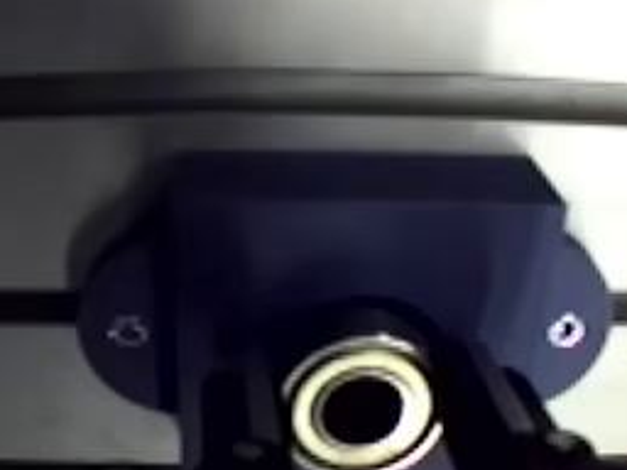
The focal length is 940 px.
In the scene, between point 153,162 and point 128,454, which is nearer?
point 153,162

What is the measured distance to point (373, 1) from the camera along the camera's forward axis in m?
0.180

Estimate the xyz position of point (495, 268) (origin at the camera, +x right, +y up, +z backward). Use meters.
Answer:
(0.036, -0.006, -0.181)

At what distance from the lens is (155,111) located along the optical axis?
0.617 ft

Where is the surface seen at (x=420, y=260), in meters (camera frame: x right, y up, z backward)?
(0.020, -0.005, -0.180)

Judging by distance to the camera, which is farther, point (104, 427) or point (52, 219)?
point (104, 427)

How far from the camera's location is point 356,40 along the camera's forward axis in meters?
0.183

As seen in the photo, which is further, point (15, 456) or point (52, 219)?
point (15, 456)

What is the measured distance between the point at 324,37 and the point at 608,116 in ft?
0.218

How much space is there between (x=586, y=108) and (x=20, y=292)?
13.4 centimetres

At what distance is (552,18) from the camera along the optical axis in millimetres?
184

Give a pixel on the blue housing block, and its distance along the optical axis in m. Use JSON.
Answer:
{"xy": [341, 248], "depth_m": 0.177}

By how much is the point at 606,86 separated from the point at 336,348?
0.084 meters

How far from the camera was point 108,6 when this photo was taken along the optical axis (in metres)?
0.176

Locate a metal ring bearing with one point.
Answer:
[366, 407]

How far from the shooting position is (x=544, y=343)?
0.680ft

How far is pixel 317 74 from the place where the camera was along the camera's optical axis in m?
0.192

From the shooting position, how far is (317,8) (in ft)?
0.591
